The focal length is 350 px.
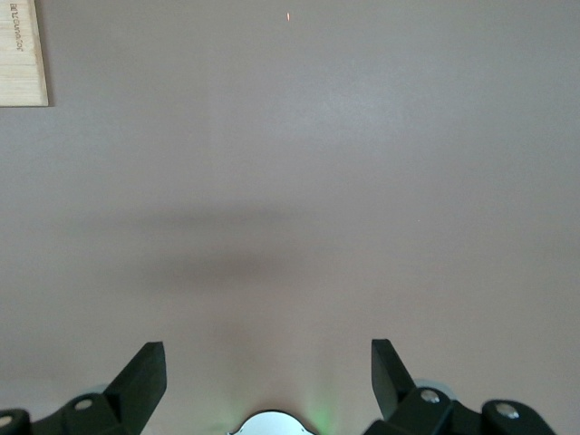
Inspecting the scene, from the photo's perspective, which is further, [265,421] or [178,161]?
[265,421]

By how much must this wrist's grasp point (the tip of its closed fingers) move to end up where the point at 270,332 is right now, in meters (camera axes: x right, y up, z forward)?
(-0.031, -0.159, 0.513)

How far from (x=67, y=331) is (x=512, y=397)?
89.4 centimetres

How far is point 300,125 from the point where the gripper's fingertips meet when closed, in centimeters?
49.2

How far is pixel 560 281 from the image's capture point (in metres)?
0.650

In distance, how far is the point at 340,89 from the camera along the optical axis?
0.591 m

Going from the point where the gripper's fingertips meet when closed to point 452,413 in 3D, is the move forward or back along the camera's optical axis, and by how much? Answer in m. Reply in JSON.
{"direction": "back", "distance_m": 0.065}

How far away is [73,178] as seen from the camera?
2.050 feet

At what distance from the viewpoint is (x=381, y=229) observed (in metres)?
0.636

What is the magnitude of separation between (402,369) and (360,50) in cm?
57.0

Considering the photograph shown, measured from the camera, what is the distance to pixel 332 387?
698 mm

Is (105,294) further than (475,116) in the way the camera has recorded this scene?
Yes

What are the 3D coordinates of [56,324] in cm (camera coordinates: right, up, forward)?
(-46.1, -20.7, 67.9)

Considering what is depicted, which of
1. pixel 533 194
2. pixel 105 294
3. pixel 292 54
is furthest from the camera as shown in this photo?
pixel 105 294

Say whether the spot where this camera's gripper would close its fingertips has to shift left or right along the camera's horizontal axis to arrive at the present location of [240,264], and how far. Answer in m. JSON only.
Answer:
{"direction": "left", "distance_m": 0.085}

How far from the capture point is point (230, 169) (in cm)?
61.9

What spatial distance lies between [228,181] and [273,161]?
0.086 meters

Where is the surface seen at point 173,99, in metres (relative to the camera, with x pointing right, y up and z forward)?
(-0.203, 0.205, 0.597)

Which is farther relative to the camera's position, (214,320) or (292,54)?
(214,320)

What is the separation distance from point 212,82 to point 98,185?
0.275 metres

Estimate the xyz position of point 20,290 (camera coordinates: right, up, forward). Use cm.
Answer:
(-52.1, -13.7, 66.6)

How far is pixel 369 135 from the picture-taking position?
23.81 inches

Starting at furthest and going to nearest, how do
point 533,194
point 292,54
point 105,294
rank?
1. point 105,294
2. point 533,194
3. point 292,54

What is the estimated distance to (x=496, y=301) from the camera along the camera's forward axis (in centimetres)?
65.9

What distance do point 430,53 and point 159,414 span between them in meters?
0.855

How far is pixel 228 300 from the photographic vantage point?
0.665 metres

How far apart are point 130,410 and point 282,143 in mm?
530
